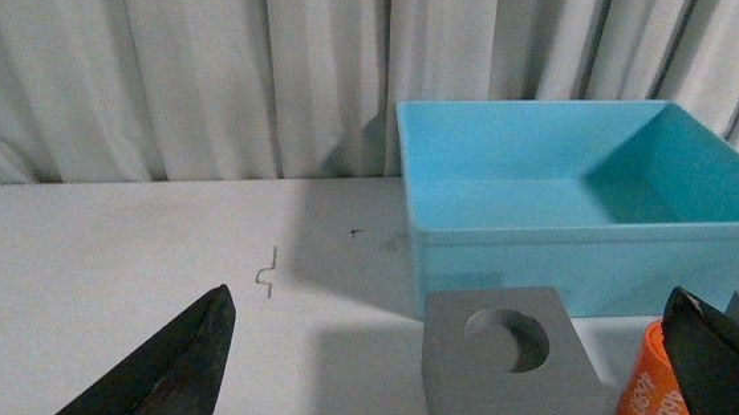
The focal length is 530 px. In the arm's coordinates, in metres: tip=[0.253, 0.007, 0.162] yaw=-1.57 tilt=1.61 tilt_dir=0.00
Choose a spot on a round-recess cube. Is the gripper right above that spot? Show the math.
Round-recess cube: pixel (508, 402)
Going straight down, the gripper lands: below the picture
Gap right in the picture ≈ 0.061 m
Gap up in the picture ≈ 0.113 m
Picture right, in the arm's axes = (cos(yaw), sin(yaw)) = (cos(-1.57), sin(-1.57)) = (0.001, -1.000)
Picture up, in the arm's axes = (-sin(yaw), cos(yaw)) = (1.000, 0.001)
Move = gap right × picture right + gap up × picture up = 0.061 × (0.001, -1.000) + 0.113 × (1.000, 0.001) = (0.113, -0.061) m
Target = tip + move = (0.253, 0.007) + (0.113, -0.061) = (0.366, -0.054) m
Distance to move = √(0.113² + (-0.061)²) = 0.128 m
Lined up (within 0.02 m)? 0.128 ≥ 0.02, so no
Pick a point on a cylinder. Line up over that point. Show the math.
Cylinder: pixel (654, 397)
Going straight down, the gripper lands: below the picture
Gap right in the picture ≈ 0.158 m
Gap up in the picture ≈ 0.138 m
Picture right, in the arm's axes = (cos(yaw), sin(yaw)) = (cos(-1.57), sin(-1.57)) = (0.001, -1.000)
Picture up, in the arm's axes = (-sin(yaw), cos(yaw)) = (1.000, 0.001)
Move = gap right × picture right + gap up × picture up = 0.158 × (0.001, -1.000) + 0.138 × (1.000, 0.001) = (0.138, -0.158) m
Target = tip + move = (0.253, 0.007) + (0.138, -0.158) = (0.391, -0.151) m
Distance to move = √(0.138² + (-0.158)²) = 0.210 m
Already lined up (within 0.02 m)? 0.210 ≥ 0.02, so no
